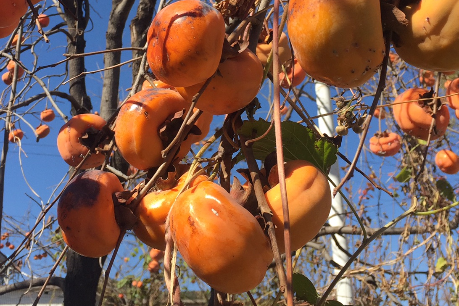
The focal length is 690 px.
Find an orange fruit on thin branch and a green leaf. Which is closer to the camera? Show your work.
Orange fruit on thin branch: pixel (219, 238), depth ≈ 37.2 cm
Green leaf: pixel (292, 142), depth ≈ 48.6 cm
Comparison: 37.2 < 48.6
Closer: orange fruit on thin branch
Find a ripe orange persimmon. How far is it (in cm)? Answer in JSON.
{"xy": [338, 22], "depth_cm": 36.2}
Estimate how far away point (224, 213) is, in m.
0.38
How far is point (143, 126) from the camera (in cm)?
46.8
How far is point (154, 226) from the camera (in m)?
0.46
